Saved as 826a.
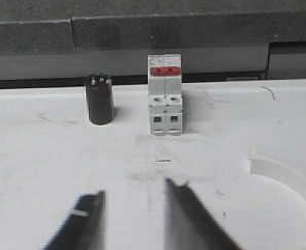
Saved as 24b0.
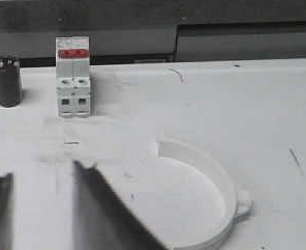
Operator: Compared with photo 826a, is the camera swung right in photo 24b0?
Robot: yes
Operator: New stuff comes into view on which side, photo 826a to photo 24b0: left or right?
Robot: right
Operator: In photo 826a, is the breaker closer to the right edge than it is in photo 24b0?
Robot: yes
